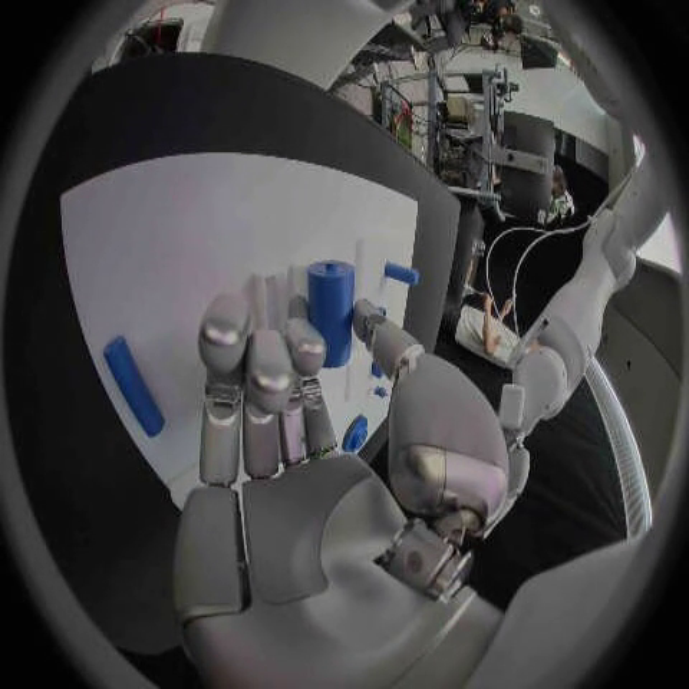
(1) From where this photo was taken, how far away is the point at (408, 307)?
Solution: ~35.4 cm
(2) I want to know how far the point at (294, 264) is from the camera.
Solution: ~13.9 cm
(3) Is the point at (478, 241) less than 59 cm out from the lens? (Y/N)
Solution: N
(4) How far off is the point at (405, 207) from whoever took this picture?
Solution: ~24.1 cm
(5) Say how far the point at (439, 290) is from the point at (408, 307).
Solution: ~25.8 cm
(6) Could you check if the point at (195, 462) is closer to the camera than 20 cm? (Y/N)
Solution: Y
